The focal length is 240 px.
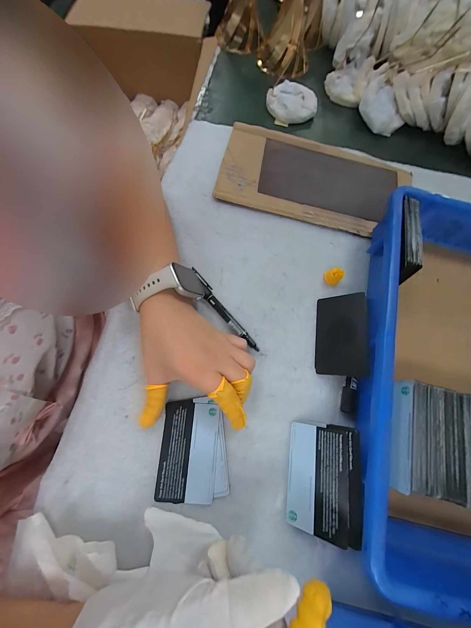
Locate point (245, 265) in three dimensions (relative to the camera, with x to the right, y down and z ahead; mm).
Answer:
(13, -62, 306)

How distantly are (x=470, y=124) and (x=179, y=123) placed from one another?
2.124 feet

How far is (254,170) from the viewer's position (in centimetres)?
33.6

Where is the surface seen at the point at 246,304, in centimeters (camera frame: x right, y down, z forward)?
(1.3, -1.1, 28.6)

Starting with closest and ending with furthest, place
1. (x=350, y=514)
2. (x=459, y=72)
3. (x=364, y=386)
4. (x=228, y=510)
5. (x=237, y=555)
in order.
(x=237, y=555) < (x=350, y=514) < (x=228, y=510) < (x=364, y=386) < (x=459, y=72)

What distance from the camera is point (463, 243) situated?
1.000 feet

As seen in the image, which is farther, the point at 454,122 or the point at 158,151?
the point at 158,151

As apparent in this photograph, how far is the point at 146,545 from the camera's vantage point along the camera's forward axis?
20.9cm

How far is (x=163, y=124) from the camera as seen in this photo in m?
0.686

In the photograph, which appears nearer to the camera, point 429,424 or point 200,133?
point 429,424

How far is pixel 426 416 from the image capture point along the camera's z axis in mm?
199

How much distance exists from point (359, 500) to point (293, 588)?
8.3 centimetres

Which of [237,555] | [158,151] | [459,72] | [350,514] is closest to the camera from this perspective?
[237,555]

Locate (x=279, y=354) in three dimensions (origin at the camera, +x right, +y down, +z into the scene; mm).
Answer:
(50, 46, 272)

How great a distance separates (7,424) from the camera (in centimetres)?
22.6

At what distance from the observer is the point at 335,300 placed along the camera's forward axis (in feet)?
0.919

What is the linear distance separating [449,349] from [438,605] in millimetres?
224

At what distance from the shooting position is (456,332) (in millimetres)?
285

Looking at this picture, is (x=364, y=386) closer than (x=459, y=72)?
Yes

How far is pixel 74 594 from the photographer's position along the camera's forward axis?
0.596 ft

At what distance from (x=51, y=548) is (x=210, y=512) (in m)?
0.131

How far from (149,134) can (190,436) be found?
77.1cm

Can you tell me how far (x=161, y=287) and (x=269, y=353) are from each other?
13.6 cm
